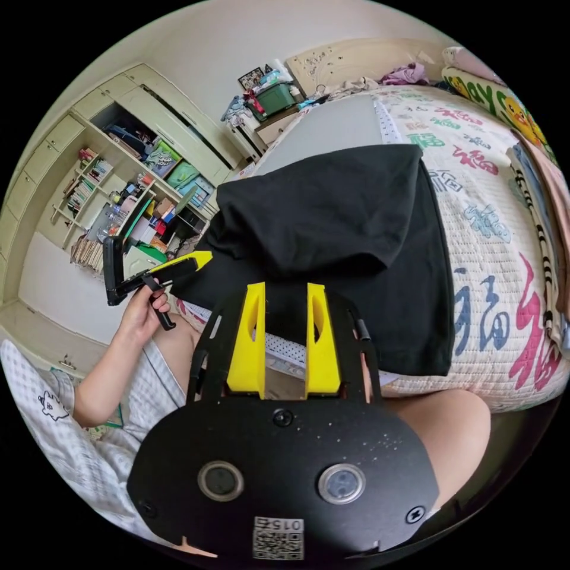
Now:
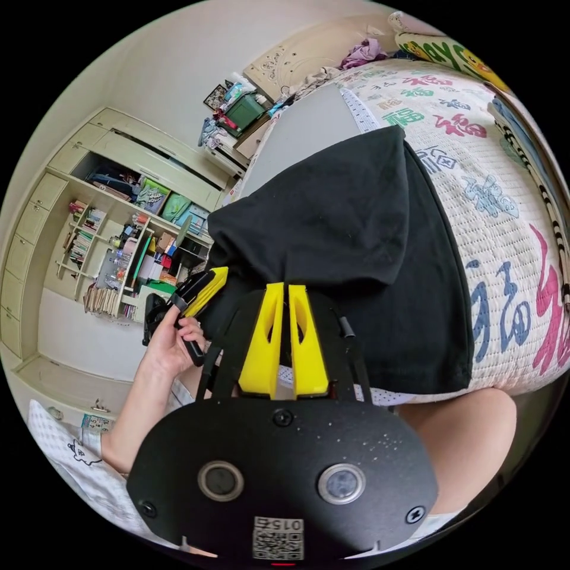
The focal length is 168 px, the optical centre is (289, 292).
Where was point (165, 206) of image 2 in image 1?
[172, 172]
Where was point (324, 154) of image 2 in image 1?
[346, 153]
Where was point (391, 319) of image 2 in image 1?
[381, 299]
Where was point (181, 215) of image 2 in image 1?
[187, 184]
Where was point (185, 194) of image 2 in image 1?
[195, 165]
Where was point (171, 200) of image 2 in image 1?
[180, 167]
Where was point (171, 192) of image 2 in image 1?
[182, 160]
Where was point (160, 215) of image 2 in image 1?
[166, 179]
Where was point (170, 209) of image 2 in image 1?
[176, 176]
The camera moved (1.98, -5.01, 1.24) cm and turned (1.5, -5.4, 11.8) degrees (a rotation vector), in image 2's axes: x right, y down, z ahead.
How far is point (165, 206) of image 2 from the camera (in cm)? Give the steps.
Match in image 1: (172, 172)
Lens distortion: too large to triangulate
Depth ≈ 220.3 cm
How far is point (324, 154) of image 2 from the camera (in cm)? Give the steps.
Match in image 1: (346, 153)
Lens distortion: too large to triangulate
Depth ≈ 34.1 cm
